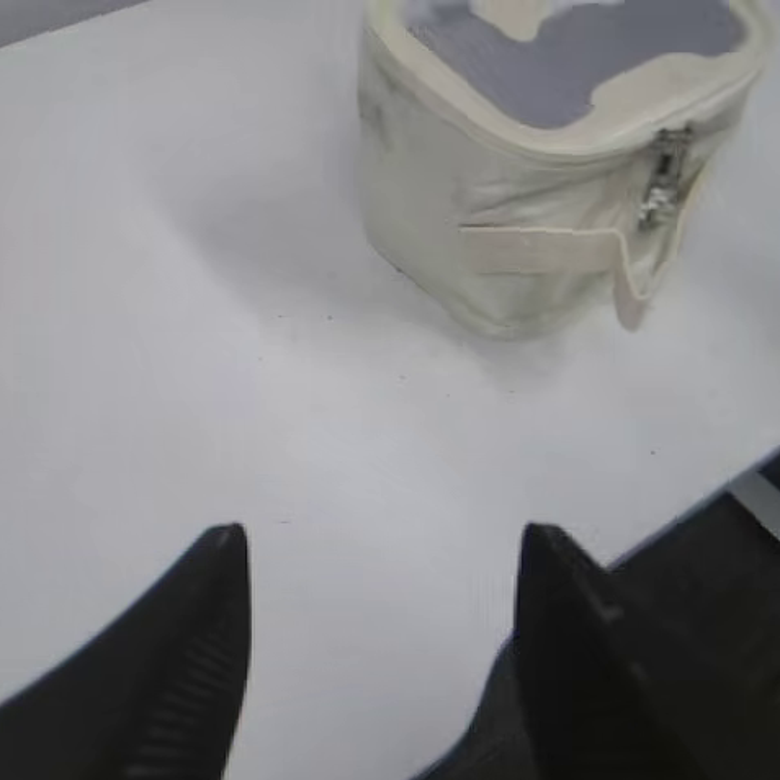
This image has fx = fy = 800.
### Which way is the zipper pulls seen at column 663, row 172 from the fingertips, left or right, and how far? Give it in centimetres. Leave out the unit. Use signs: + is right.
13.4

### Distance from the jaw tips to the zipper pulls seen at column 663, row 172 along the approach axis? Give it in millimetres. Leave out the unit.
283

